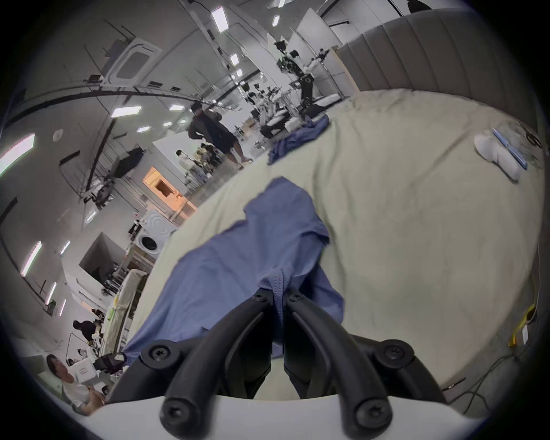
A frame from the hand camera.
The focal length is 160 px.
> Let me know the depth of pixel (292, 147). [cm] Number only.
66.8
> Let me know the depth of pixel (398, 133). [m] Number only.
0.307
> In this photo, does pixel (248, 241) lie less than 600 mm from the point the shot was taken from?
Yep.
